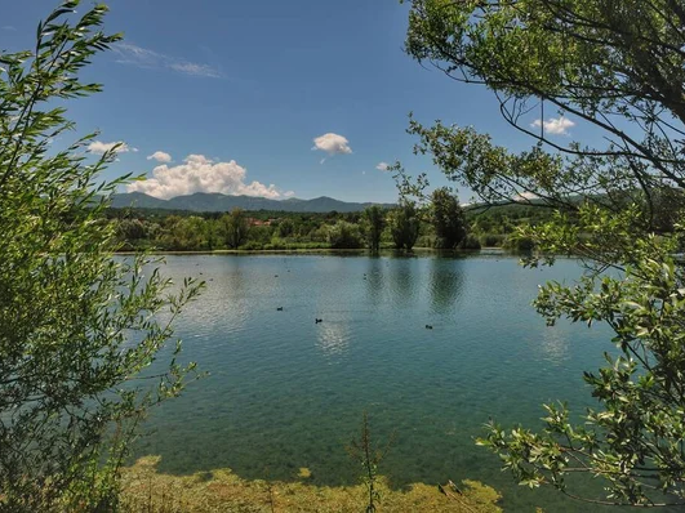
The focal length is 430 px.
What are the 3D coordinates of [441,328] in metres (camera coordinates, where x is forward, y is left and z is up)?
(31.70, -7.33, -5.30)

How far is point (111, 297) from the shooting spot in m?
6.47

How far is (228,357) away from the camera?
24690 millimetres

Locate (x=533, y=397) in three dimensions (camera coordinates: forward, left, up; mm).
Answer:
(18442, -8179, -6061)

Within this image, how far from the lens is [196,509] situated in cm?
1071

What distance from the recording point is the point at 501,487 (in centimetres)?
1180

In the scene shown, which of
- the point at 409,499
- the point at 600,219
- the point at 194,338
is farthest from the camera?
the point at 194,338

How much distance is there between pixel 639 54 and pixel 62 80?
6.81 m

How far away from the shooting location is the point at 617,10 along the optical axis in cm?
559

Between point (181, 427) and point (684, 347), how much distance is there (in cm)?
1601

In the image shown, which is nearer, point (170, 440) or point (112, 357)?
point (112, 357)

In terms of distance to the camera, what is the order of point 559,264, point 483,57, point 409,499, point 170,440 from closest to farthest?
point 483,57, point 409,499, point 170,440, point 559,264

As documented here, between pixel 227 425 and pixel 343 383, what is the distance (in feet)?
20.9

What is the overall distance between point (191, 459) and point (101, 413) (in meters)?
8.25

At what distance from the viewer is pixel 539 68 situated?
23.3 feet

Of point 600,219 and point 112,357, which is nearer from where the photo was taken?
point 600,219

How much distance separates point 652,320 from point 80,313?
21.4ft

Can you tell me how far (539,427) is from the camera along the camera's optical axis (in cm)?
1522

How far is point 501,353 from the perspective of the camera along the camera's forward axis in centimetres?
2510

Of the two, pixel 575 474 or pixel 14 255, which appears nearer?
pixel 14 255

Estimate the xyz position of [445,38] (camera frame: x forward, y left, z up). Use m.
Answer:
(7.42, -1.78, 3.78)

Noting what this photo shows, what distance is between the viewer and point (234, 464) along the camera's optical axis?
517 inches

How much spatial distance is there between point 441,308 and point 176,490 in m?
30.5
